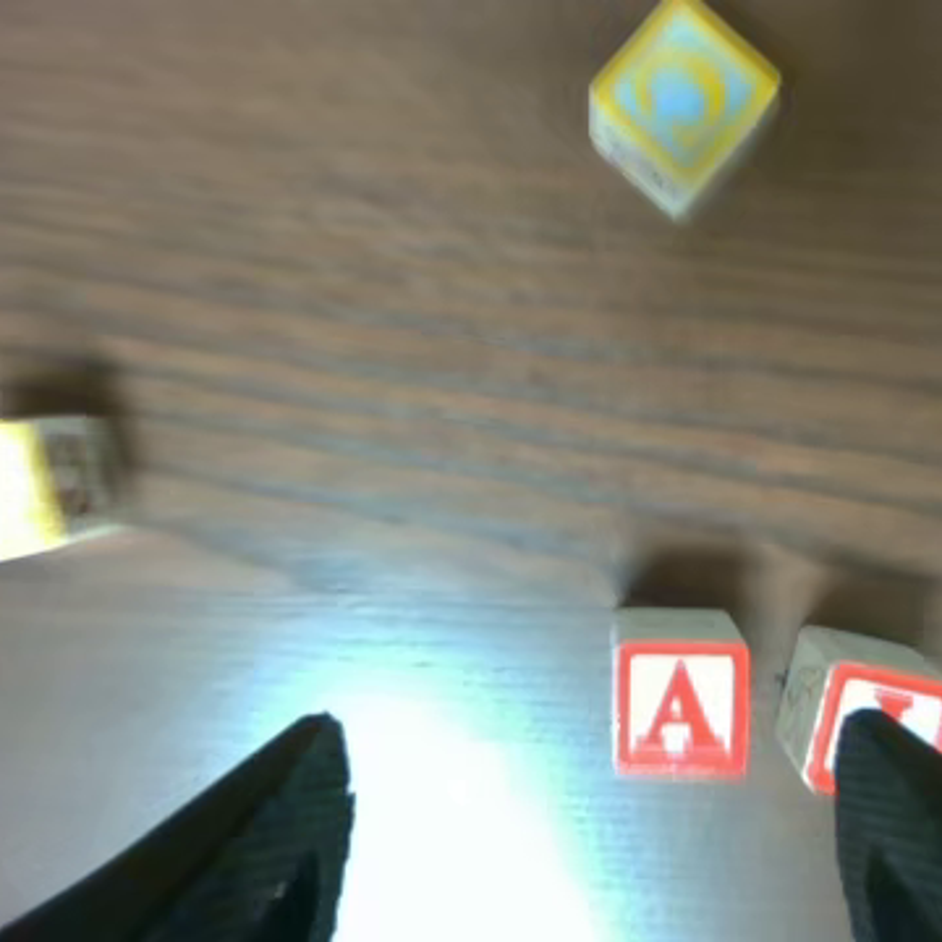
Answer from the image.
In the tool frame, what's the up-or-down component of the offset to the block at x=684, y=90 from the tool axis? 69 mm up
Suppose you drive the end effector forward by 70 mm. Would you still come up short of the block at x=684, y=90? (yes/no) Yes
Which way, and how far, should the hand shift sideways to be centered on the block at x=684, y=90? 21 mm to the right
